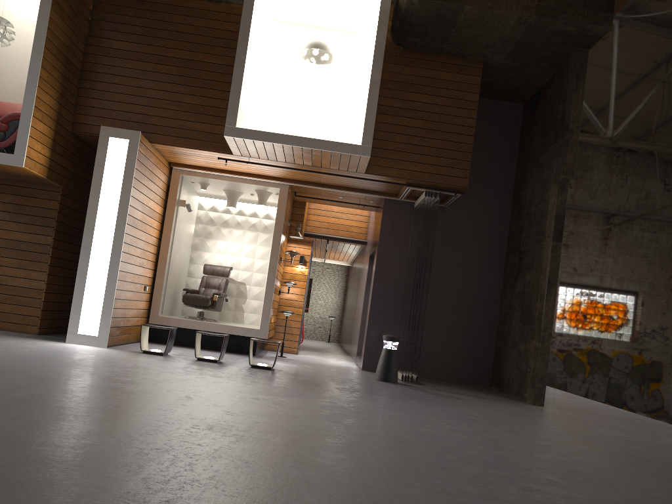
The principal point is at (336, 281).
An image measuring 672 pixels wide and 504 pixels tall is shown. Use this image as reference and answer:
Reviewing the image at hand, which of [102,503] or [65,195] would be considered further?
[65,195]

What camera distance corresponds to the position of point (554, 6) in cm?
759

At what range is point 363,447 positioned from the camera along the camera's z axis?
3939 millimetres

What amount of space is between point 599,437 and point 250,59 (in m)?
6.56

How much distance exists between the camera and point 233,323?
1121 centimetres

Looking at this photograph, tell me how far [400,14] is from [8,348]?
6.64 m

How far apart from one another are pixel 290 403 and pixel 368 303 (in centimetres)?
528

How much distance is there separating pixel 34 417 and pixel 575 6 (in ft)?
25.5

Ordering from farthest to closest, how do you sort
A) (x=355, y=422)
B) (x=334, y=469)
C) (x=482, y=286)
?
1. (x=482, y=286)
2. (x=355, y=422)
3. (x=334, y=469)

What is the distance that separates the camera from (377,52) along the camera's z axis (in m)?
7.97

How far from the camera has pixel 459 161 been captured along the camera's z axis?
888cm

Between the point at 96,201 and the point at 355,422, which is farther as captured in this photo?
the point at 96,201

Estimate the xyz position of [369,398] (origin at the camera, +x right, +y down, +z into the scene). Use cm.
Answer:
(37, 131, 649)

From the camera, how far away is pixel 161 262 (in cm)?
989

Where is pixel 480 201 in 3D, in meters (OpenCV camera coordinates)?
(2.55, -1.41, 10.29)

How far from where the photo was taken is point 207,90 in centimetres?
881

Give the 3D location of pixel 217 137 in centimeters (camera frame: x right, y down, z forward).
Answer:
(-179, -217, 877)

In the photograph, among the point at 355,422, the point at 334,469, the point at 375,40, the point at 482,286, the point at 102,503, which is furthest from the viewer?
the point at 482,286

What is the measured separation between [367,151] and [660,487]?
5.36 m

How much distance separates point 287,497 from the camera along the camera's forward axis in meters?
2.68

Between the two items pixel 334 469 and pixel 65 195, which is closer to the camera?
pixel 334 469

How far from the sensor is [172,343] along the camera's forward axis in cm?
826

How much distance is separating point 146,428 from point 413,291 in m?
5.87
